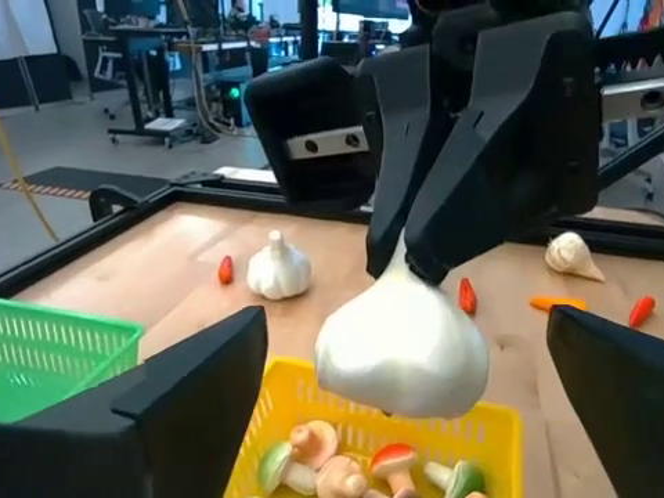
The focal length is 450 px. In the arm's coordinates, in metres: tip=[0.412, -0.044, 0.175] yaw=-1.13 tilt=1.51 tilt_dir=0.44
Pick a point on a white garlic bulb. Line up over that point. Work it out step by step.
White garlic bulb: at (403, 345)
Spot straight below the gripper: (408, 331)
Error right in the picture ≈ -0.003 m
Error up in the picture ≈ -0.018 m
Picture right, in the arm's axes = (cos(yaw), sin(yaw)) = (cos(-1.13), sin(-1.13)) = (0.427, -0.904)
Picture up, in the arm's axes = (-sin(yaw), cos(yaw)) = (0.904, 0.427)
Move = error right × picture right + error up × picture up = -0.003 × (0.427, -0.904) + (-0.018) × (0.904, 0.427) = (-0.018, -0.005) m
New position = tip + move = (0.412, -0.044) + (-0.018, -0.005) = (0.394, -0.049) m
Distance to move = √((-0.018)² + (-0.005)²) = 0.019 m
Lined up to begin with (within 0.02 m)? 0.019 < 0.02, so yes
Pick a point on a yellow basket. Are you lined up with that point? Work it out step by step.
Yellow basket: at (509, 423)
Spot straight below the gripper: (408, 331)
Error right in the picture ≈ 0.073 m
Error up in the picture ≈ 0.092 m, after correcting for the viewing angle (in raw pixels, the point is below the landing spot)
Picture right, in the arm's axes = (cos(yaw), sin(yaw)) = (cos(-1.13), sin(-1.13)) = (0.427, -0.904)
Picture up, in the arm's axes = (-sin(yaw), cos(yaw)) = (0.904, 0.427)
Move = error right × picture right + error up × picture up = 0.073 × (0.427, -0.904) + 0.092 × (0.904, 0.427) = (0.114, -0.027) m
New position = tip + move = (0.412, -0.044) + (0.114, -0.027) = (0.526, -0.071) m
Distance to move = √(0.114² + (-0.027)²) = 0.117 m
Lined up (within 0.02 m)? 0.117 ≥ 0.02, so no
